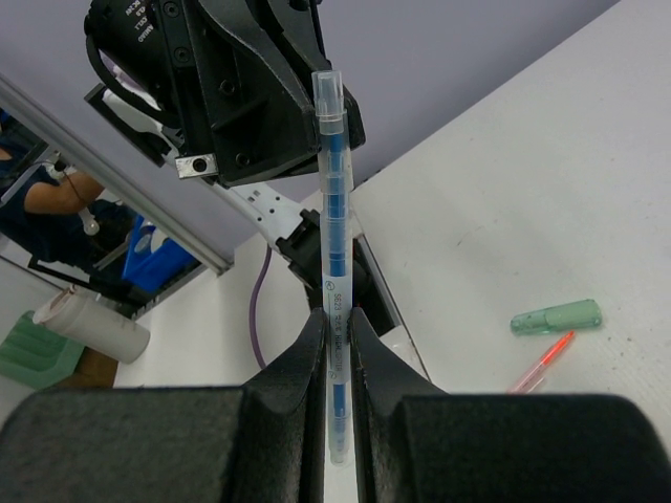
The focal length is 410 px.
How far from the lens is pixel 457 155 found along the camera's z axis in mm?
670

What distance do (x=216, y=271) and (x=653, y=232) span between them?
732 mm

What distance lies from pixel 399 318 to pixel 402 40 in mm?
461

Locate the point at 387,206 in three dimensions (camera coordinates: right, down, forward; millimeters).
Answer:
(73, -85, 693)

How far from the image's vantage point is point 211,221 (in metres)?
0.813

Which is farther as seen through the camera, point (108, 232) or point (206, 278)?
point (108, 232)

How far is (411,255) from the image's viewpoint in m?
0.597

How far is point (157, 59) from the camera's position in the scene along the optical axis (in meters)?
0.231

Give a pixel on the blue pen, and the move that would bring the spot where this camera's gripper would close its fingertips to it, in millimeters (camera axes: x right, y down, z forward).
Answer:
(333, 210), offset (-1, -32, -29)

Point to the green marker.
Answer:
(556,318)

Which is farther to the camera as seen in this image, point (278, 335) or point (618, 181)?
point (278, 335)

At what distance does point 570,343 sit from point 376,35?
1.785 feet

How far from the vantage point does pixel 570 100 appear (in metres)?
0.602

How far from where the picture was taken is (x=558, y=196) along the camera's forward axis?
1.689 ft

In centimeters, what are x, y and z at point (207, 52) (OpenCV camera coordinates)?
(-5.5, -8.3, 16.5)

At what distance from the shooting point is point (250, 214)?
509 millimetres

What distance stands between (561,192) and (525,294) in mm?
153

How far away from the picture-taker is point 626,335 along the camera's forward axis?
0.381 m

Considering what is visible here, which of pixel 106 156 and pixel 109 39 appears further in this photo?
pixel 106 156
